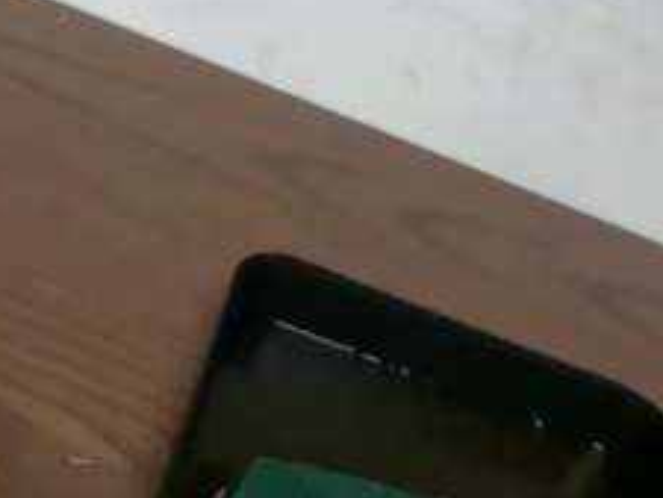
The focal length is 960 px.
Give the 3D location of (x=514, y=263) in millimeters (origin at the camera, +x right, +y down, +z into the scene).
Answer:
(101, 8, 535)

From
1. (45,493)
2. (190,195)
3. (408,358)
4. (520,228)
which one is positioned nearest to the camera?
(45,493)

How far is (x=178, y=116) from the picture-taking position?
0.530 meters

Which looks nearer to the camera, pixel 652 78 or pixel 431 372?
pixel 431 372

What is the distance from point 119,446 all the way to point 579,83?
15.28 inches

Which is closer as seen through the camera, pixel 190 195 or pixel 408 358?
pixel 408 358

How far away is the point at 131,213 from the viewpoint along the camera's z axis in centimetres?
43.8

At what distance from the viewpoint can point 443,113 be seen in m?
0.611

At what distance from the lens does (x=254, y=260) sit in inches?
14.45

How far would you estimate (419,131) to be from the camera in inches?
24.32

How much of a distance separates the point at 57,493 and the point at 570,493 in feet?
0.649

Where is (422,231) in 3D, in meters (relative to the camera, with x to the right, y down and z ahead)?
(0.049, -0.010, 0.528)

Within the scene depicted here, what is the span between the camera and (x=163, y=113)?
527 mm

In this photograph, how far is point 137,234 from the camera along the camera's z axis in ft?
1.398

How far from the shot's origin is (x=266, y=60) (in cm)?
60.4

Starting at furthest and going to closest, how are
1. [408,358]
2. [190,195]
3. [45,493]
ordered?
[190,195] → [408,358] → [45,493]

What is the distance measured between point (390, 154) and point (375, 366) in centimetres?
22.9

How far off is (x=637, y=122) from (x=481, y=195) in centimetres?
10.9

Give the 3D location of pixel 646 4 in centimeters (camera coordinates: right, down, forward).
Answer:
(18.4, -14.4, 56.3)

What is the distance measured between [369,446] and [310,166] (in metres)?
0.220

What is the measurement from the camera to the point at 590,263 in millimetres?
570

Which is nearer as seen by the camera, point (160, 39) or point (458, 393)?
point (458, 393)

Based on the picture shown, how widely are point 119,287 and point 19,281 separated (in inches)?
1.61
